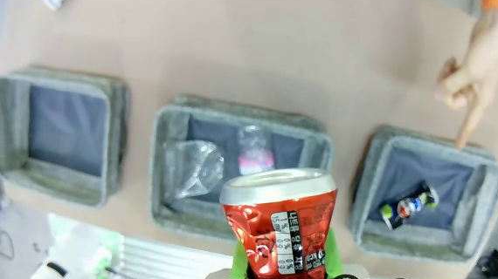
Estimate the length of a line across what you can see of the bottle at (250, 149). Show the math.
Real span ≈ 5.2 cm
Edge pixels: (239, 151), (270, 147)
Span in pixels = √((270 - 239)² + (151 - 147)²) = 31 px
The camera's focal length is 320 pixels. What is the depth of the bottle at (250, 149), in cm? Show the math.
Distance = focal length × real span / span in pixels = 320 × 5.2 / 31 = 53.7 cm
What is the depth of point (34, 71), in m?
0.461
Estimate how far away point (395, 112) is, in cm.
55.4
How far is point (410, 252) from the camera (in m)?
0.577
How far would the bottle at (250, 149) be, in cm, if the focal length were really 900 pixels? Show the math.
Distance = focal length × real span / span in pixels = 900 × 5.2 / 31 = 151.0 cm
